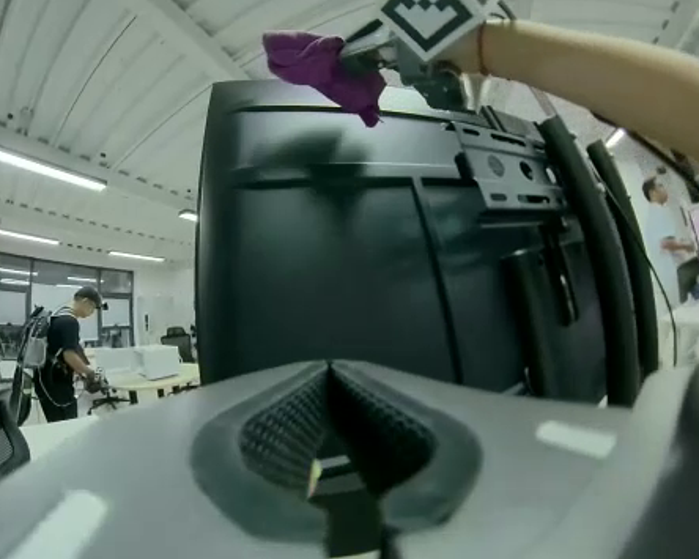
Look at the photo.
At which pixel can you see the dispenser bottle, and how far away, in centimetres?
dispenser bottle not visible
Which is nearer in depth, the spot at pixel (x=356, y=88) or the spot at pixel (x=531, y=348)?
the spot at pixel (x=356, y=88)
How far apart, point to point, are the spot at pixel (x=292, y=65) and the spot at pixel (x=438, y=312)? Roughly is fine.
35 centimetres
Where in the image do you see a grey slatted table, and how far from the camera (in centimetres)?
no grey slatted table in this image
